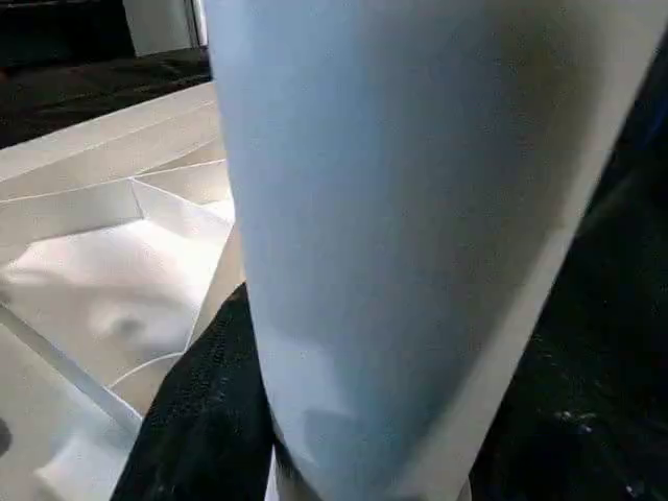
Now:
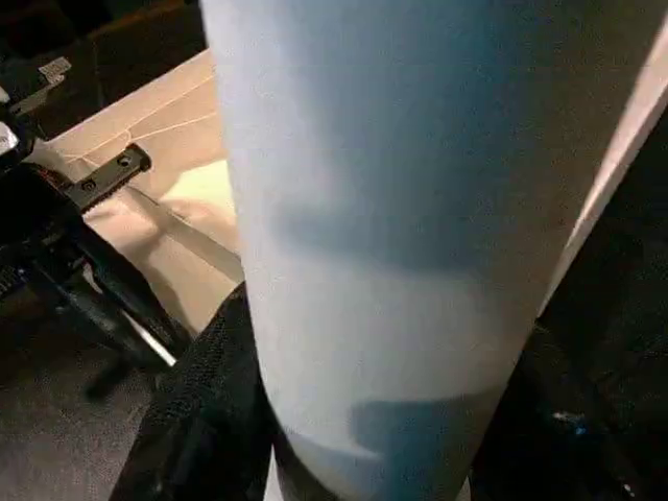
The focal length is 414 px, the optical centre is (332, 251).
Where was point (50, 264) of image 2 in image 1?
out of view
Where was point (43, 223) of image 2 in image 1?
out of view
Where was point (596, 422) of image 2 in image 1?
on the gripper
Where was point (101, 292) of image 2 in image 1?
out of view
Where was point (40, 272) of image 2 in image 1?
out of view
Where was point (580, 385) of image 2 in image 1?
on the gripper
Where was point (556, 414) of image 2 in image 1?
on the gripper
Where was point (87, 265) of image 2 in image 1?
out of view
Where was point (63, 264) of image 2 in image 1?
out of view
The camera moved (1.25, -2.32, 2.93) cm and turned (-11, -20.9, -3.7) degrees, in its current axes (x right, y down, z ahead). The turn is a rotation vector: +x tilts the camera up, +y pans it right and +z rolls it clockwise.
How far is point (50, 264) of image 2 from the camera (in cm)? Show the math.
Match in image 1: out of view, so can't triangulate
Depth ≈ 17.1 cm
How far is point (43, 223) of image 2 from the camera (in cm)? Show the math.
Match in image 1: out of view, so can't triangulate
Depth ≈ 17.0 cm
